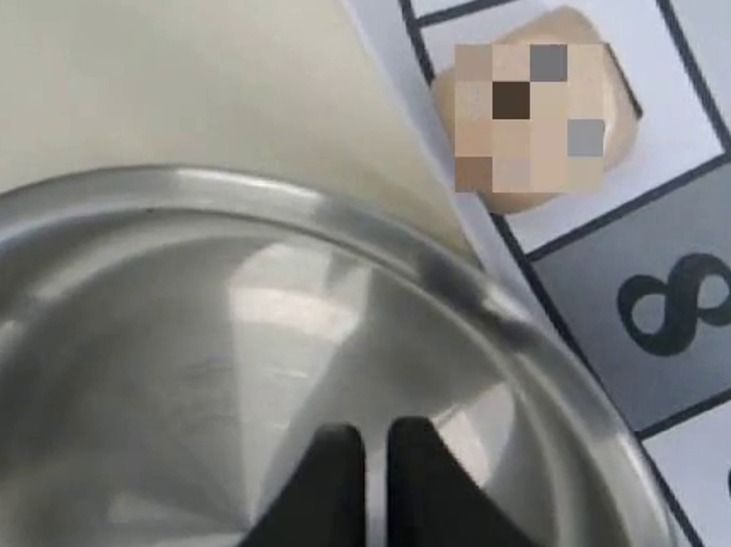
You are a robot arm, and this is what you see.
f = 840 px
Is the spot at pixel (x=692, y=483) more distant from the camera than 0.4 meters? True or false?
False
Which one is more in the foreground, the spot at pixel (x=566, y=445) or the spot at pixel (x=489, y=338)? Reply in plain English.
That would be the spot at pixel (x=489, y=338).
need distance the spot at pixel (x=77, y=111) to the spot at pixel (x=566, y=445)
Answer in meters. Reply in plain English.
It comes to 0.13 meters.
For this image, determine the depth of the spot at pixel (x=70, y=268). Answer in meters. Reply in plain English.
Roughly 0.18 meters.
